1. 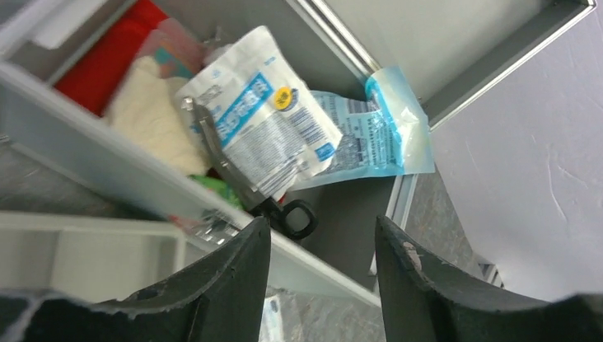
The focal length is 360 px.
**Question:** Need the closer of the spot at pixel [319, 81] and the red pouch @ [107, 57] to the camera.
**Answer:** The red pouch @ [107, 57] is closer to the camera.

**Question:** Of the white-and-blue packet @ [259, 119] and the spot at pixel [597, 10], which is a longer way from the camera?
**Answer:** The farther one is the spot at pixel [597, 10].

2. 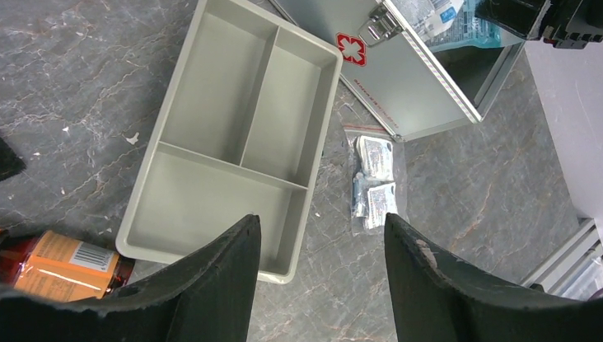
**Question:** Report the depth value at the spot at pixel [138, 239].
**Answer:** That's 11.7 in.

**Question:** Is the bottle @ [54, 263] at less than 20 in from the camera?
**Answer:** Yes

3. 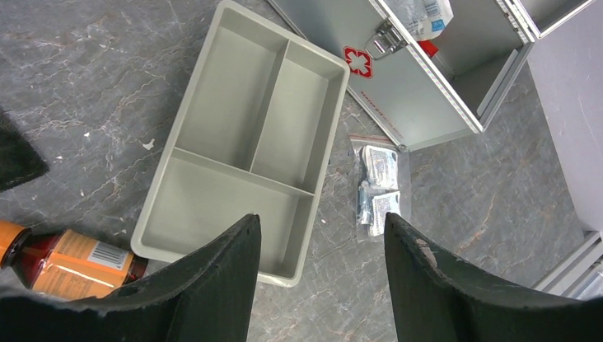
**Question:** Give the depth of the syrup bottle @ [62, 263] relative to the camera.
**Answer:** Estimated at 9.7 in.

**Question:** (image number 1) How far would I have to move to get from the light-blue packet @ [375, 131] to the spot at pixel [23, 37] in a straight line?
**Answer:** About 8.3 in.

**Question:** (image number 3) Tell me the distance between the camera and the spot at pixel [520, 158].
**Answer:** Around 21.0 in.

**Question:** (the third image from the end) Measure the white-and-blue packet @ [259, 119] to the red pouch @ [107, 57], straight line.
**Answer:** Looks like 4.4 in.

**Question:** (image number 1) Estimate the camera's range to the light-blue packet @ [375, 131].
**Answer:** Depth: 10.9 in.

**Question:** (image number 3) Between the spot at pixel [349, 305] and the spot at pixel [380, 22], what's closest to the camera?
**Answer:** I'd say the spot at pixel [380, 22].

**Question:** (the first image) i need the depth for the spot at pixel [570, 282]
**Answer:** Roughly 21.2 in from the viewpoint.

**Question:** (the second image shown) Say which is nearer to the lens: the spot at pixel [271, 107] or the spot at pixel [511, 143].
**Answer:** That would be the spot at pixel [271, 107].

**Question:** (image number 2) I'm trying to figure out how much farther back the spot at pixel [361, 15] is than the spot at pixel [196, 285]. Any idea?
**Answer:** The spot at pixel [361, 15] is 9.2 in farther back.

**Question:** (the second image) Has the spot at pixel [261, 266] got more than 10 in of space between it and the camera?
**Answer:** Yes

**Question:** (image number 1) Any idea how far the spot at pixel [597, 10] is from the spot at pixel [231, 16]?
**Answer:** That's roughly 15.5 in.

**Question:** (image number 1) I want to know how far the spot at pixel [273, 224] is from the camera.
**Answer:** 11.7 in.

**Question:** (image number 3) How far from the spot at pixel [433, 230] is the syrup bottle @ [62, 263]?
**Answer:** About 15.0 in.

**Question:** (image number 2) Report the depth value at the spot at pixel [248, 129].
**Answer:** Approximately 12.6 in.

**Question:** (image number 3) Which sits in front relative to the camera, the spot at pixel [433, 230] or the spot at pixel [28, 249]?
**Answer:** The spot at pixel [28, 249] is the nearer one.

